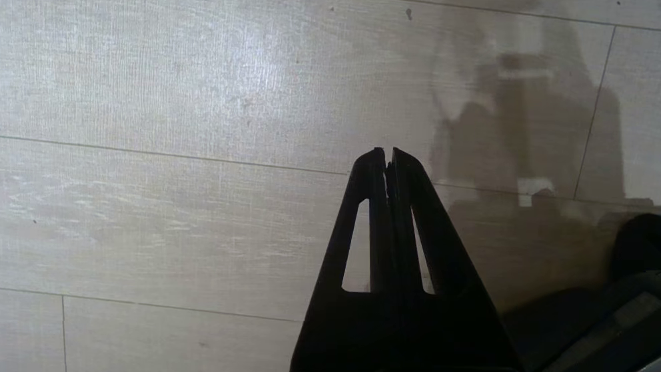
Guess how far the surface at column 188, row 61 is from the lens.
48.3 cm.

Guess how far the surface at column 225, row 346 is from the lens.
56.9 cm.

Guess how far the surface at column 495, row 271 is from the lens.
52.1 cm.

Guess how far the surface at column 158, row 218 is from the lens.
53.0 cm.

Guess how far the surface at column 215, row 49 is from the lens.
47.8 cm.

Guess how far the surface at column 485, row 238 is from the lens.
51.1 cm.

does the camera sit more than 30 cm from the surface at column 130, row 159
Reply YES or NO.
YES.

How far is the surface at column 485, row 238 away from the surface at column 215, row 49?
37.8 cm.

